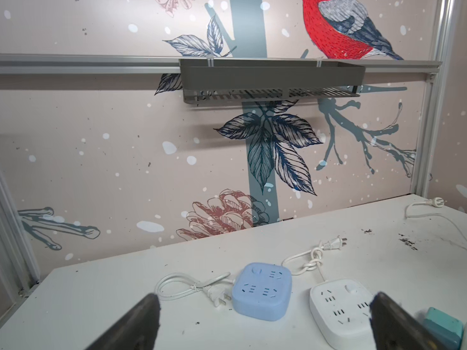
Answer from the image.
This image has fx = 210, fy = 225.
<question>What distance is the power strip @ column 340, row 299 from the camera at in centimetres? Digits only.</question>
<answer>34.3</answer>
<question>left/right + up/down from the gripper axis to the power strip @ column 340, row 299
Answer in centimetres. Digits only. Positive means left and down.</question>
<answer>[-12.6, 22.6]</answer>
